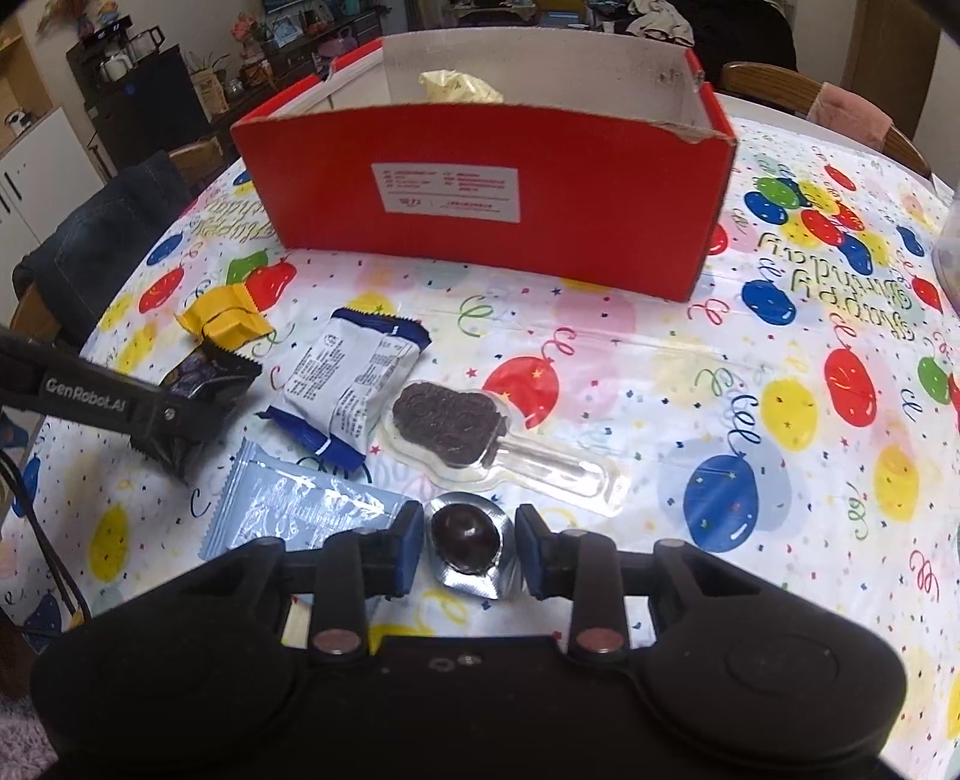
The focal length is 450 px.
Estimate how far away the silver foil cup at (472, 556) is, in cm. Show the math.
Real span ≈ 3.8 cm
Edge pixels: (465, 492), (478, 597)
Span in the image = √((478 − 465)² + (597 − 492)²) = 106 px
Distance = focal length × real span ÷ span in the image = 450 × 3.8 ÷ 106 = 16.1 cm
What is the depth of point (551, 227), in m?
0.219
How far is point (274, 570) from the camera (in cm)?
7.9
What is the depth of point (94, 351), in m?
0.281
